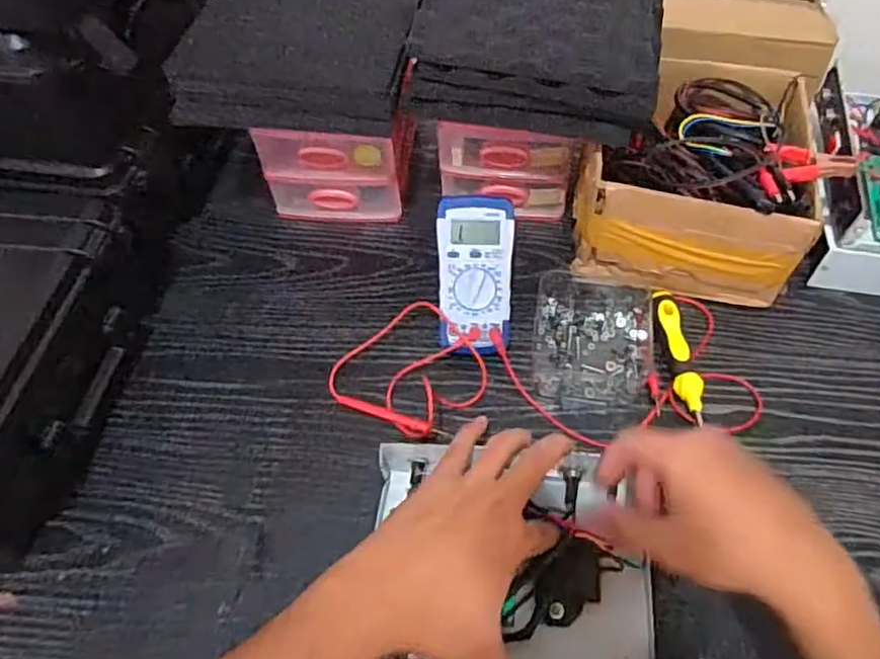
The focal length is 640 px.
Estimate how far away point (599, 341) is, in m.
0.588
